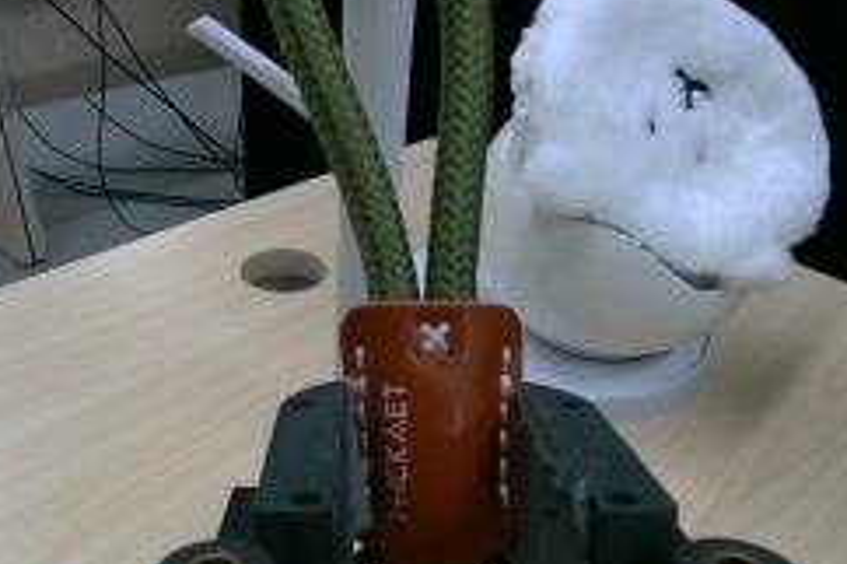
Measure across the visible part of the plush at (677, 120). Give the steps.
Physical size ≈ 14.5 cm
Opposite edges: (518, 44), (827, 192)
Size in pixels = √((827 - 518)² + (192 - 44)²) = 343 px
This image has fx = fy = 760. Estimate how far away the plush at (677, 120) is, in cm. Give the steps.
Distance = focal length × physical size / size in pixels = 760 × 14.5 / 343 = 32.1 cm
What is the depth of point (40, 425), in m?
0.320
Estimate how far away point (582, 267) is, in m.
0.304
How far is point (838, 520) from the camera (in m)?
0.305
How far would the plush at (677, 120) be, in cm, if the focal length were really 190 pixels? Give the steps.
Distance = focal length × physical size / size in pixels = 190 × 14.5 / 343 = 8.0 cm
